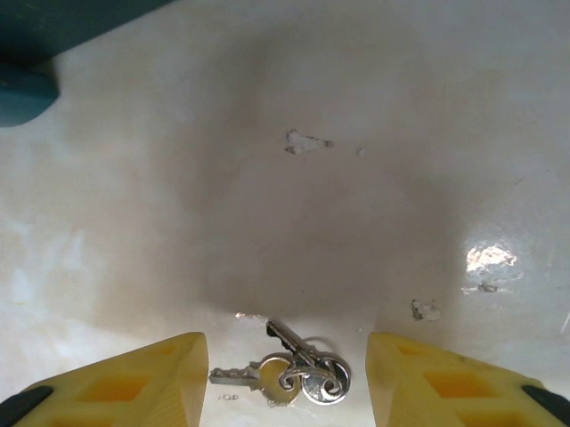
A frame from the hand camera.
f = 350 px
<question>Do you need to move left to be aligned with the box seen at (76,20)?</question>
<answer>Yes</answer>
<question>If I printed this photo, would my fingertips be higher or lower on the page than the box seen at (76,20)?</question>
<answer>Lower</answer>
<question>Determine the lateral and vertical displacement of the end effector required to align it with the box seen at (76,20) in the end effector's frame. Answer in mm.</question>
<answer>Left: 49 mm, then up: 79 mm</answer>
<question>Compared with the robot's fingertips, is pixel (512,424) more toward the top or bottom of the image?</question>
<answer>Bottom</answer>
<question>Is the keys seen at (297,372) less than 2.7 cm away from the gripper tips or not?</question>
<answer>Yes</answer>
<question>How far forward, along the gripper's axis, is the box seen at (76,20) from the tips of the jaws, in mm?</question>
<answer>Around 24 mm</answer>
